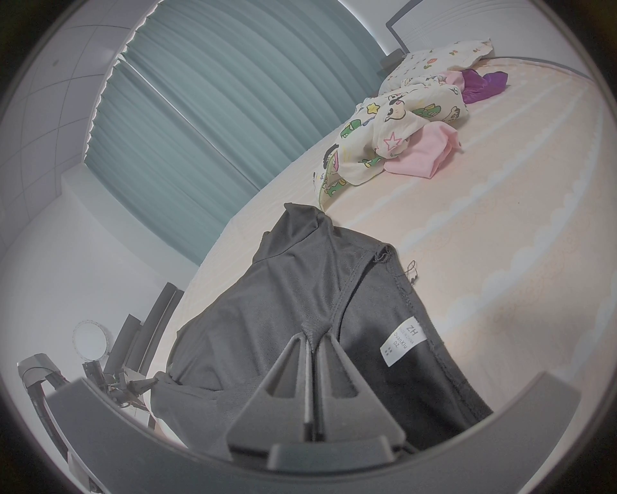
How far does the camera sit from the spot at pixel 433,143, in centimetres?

~15.4 centimetres.

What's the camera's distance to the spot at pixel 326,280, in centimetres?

~17.3 centimetres.

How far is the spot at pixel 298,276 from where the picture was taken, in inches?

~8.3 inches.

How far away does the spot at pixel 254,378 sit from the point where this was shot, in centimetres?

~14.3 centimetres.

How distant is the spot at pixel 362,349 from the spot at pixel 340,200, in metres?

~0.230 metres.

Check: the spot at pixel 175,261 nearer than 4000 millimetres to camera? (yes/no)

Yes.

